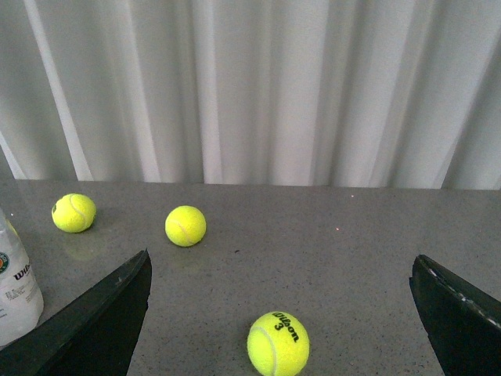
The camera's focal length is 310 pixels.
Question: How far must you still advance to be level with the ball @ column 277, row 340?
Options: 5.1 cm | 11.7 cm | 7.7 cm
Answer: 11.7 cm

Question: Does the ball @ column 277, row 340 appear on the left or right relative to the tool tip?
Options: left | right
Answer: right

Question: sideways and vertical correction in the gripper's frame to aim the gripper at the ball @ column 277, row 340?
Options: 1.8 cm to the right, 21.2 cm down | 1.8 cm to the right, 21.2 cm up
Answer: 1.8 cm to the right, 21.2 cm down

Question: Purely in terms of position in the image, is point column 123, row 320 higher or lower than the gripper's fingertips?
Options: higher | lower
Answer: lower

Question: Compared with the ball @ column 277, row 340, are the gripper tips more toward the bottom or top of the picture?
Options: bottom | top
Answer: top

